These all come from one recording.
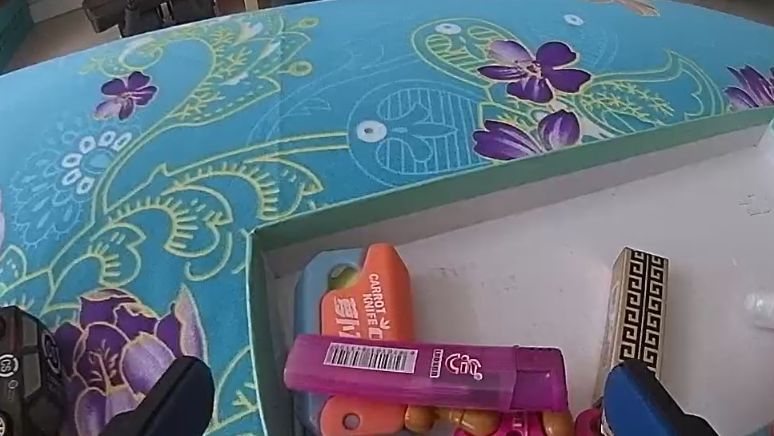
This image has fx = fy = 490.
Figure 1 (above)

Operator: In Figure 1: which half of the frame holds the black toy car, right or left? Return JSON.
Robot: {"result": "left"}
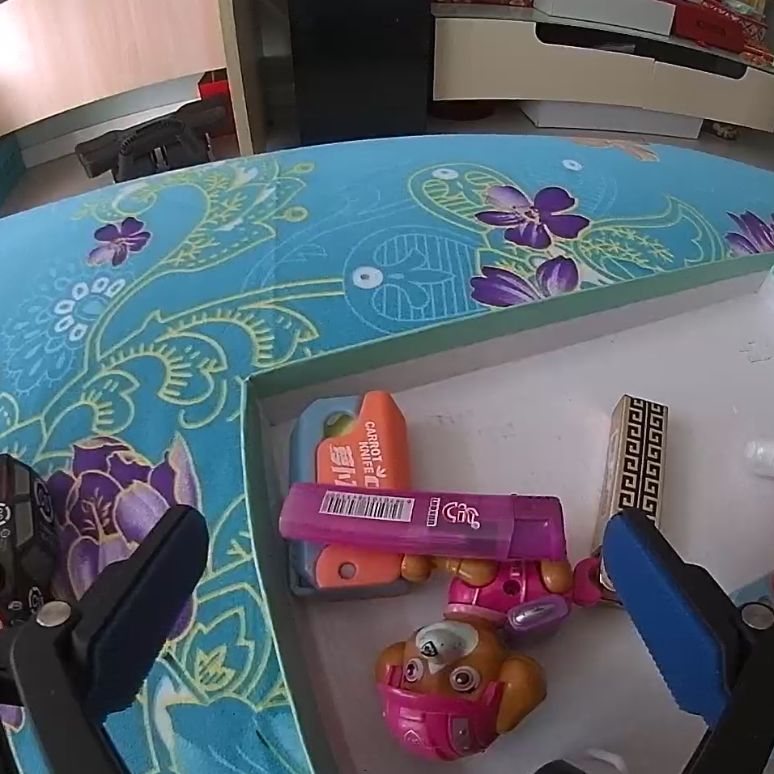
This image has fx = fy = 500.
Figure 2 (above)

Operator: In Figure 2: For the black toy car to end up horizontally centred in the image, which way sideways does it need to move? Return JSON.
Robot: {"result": "right"}
